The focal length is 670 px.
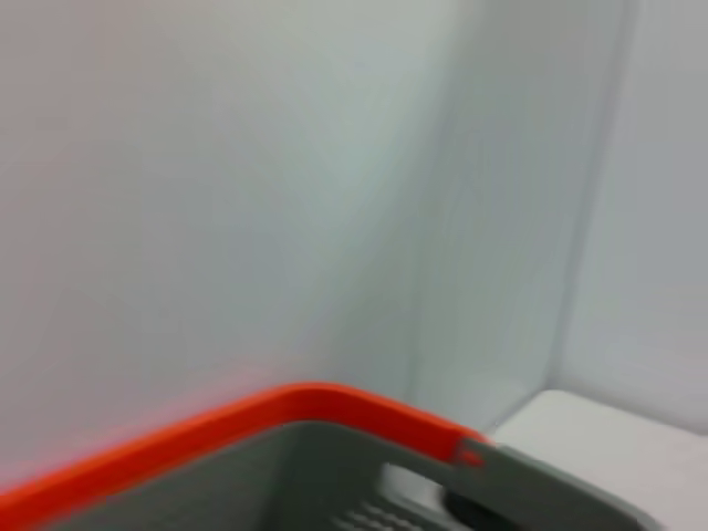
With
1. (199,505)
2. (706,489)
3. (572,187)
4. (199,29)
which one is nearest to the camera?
(199,29)

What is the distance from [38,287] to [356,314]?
254 millimetres

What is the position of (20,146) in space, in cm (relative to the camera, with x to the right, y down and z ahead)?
(-13.8, -5.2, 28.7)

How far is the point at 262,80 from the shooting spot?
37.9 cm

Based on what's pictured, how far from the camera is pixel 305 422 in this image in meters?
0.446

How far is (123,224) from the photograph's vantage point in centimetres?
33.6

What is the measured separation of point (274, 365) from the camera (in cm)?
45.4

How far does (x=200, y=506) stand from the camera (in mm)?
411

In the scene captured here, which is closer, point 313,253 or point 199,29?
point 199,29

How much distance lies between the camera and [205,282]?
1.272 feet

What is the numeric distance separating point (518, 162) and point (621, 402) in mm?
393

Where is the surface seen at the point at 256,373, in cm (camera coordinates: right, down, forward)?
(-5.9, 6.8, 44.2)

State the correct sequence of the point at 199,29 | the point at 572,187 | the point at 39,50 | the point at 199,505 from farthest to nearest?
the point at 572,187 > the point at 199,505 > the point at 199,29 > the point at 39,50

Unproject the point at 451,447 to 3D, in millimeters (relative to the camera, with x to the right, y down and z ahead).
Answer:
(62, 105, 401)

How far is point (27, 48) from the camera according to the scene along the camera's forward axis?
27.8cm

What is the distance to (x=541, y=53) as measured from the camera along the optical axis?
0.641 meters

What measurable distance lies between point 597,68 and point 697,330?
32.9 cm

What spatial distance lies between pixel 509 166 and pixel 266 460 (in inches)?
14.72

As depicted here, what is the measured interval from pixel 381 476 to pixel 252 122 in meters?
0.235

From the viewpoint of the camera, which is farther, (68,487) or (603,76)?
(603,76)

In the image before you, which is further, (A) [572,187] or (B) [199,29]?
(A) [572,187]

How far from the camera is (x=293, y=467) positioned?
0.452 m

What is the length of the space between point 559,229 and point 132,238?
581 mm
